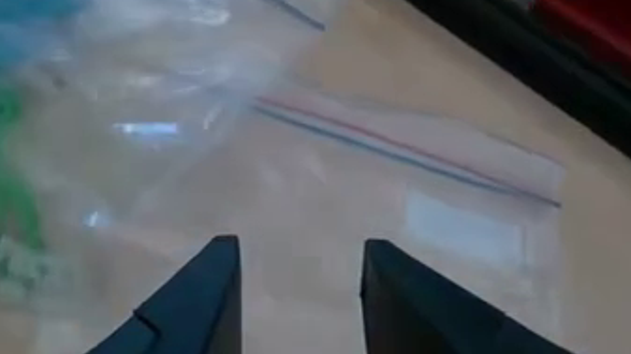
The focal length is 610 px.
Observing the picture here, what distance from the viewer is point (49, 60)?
22.7 cm

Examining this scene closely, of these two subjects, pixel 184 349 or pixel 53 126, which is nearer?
pixel 184 349

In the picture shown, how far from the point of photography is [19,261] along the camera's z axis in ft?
0.60

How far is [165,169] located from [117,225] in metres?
0.03

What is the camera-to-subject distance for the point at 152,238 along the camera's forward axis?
203 mm

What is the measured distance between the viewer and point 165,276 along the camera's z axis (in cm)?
19.7

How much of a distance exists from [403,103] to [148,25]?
0.12 meters

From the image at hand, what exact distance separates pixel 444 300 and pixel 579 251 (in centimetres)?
19.4

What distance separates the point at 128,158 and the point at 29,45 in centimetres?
6.2

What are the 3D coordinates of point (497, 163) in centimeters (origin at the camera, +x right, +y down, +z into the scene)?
(7.5, -0.6, 26.7)

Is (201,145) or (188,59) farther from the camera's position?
(188,59)

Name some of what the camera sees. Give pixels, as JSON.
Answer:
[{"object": "clear zip bags", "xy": [195, 66]}]

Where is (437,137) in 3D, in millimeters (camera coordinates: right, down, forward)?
(51, -17, 266)

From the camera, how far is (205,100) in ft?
0.79

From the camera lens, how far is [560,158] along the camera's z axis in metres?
0.28

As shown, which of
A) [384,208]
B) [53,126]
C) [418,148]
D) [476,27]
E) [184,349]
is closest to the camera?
[184,349]

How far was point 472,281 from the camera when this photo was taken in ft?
0.76

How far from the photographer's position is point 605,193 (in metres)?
0.28
